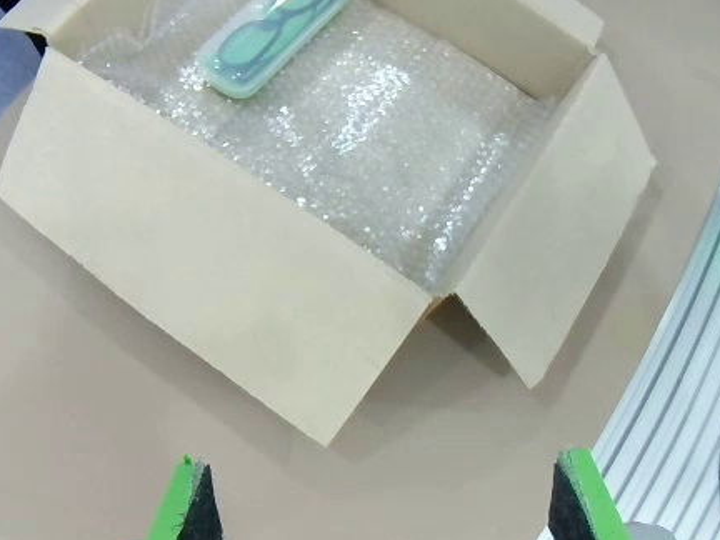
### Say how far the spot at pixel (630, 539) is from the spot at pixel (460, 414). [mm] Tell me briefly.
Best guess: 357 mm.

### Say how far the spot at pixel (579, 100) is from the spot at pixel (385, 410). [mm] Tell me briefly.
Best guess: 275 mm.

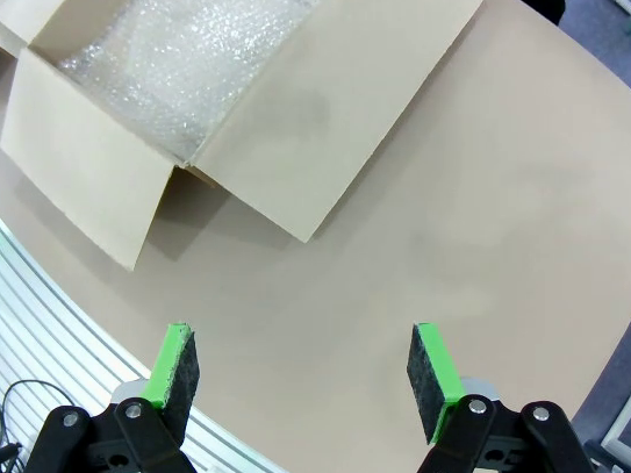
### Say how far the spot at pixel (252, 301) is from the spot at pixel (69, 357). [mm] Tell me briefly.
Best guess: 391 mm.

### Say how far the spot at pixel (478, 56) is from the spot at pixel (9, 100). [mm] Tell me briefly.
Best guess: 520 mm.

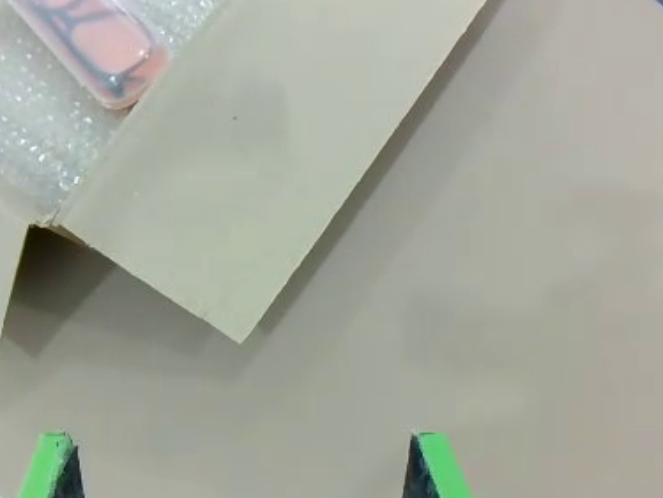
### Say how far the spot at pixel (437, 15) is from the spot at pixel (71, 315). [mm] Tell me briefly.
Best guess: 309 mm.

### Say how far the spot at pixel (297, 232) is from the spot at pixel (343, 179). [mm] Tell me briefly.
Best guess: 42 mm.

